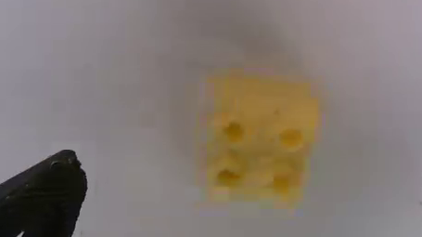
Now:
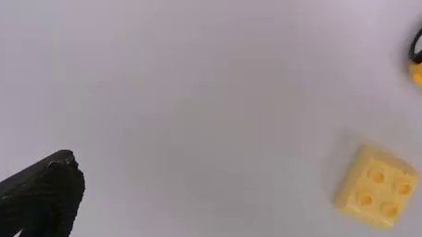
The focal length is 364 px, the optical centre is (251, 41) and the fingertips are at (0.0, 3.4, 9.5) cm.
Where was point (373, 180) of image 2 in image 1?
[225, 139]
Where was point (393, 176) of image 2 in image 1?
[259, 122]
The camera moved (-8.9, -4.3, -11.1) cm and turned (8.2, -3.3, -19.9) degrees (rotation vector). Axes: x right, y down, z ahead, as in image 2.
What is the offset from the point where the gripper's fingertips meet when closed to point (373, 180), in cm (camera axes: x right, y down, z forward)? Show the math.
In image 1: (225, 139)
Lens distortion: small
With the camera's turn undone = (225, 139) rotated by (-8.2, 3.3, 19.9) degrees = (203, 184)
Parallax in x = 203 - 373 = -170 px
Pixels from centre = 203 - 251 = -48 px
Depth = (focal length · move right - pixels from centre · move ahead) / parallax = (364 · (-8.9) - (-48) · (-11.1)) / (-170) = (-3239.6 - 532.8) / (-170) = -3772.4 / (-170) = 22.2 cm
Right of the camera = (x - centre x) · depth / focal length = (373 - 251) · 22.2 / 364 = 7.4 cm
Down from the camera = (y - centre y) · depth / focal length = (180 - 41) · 22.2 / 364 = 8.5 cm
Offset = (right, down, depth) - fingertips = (7.4, 8.5, 22.2) - (0.0, 3.4, 9.5) = (7.4, 5.1, 12.7) cm
Would the fingertips close on that exact spot? no
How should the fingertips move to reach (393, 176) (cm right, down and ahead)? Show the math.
In image 1: (259, 122)
Lens distortion: small
With the camera's turn undone = (259, 122) rotated by (-8.2, 3.3, 19.9) degrees = (242, 179)
Parallax in x = 242 - 393 = -151 px
Pixels from centre = 242 - 251 = -9 px
Depth = (focal length · move right - pixels from centre · move ahead) / parallax = (364 · (-8.9) - (-9) · (-11.1)) / (-151) = (-3239.6 - 99.9) / (-151) = -3339.5 / (-151) = 22.1 cm
Right of the camera = (x - centre x) · depth / focal length = (393 - 251) · 22.1 / 364 = 8.6 cm
Down from the camera = (y - centre y) · depth / focal length = (176 - 41) · 22.1 / 364 = 8.2 cm
Offset = (right, down, depth) - fingertips = (8.6, 8.2, 22.1) - (0.0, 3.4, 9.5) = (8.6, 4.8, 12.6) cm
Would the fingertips close on that exact spot? no
